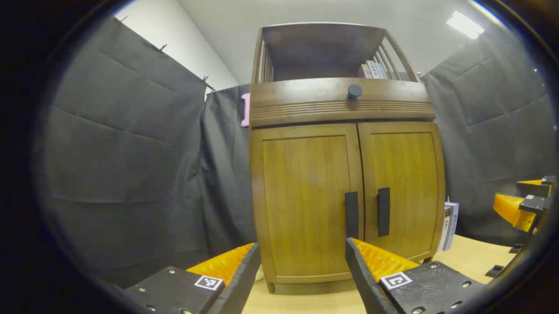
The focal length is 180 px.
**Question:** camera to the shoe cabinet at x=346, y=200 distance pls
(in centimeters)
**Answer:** roughly 33.9 cm

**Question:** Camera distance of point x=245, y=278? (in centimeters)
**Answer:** roughly 9.5 cm

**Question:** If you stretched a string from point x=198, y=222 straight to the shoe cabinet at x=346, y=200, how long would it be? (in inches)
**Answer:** roughly 40.1 in

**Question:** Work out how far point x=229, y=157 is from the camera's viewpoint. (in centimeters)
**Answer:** roughly 116.7 cm

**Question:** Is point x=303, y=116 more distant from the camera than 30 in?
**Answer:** nope

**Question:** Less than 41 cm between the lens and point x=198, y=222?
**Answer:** nope

